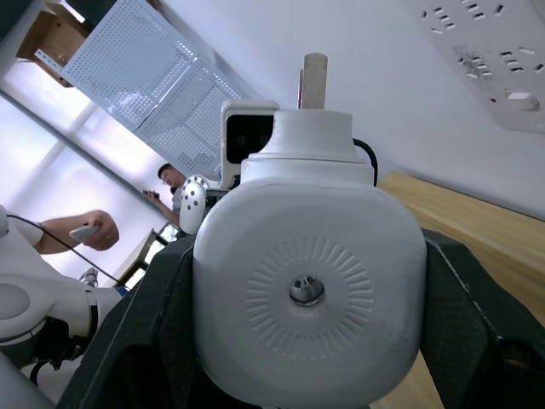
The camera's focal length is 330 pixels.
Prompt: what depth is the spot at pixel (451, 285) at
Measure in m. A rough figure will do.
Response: Roughly 0.07 m from the viewpoint.

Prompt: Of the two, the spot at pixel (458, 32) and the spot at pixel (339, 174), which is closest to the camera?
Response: Closer: the spot at pixel (339, 174)

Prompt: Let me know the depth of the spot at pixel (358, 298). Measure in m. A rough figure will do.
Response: Approximately 0.08 m.

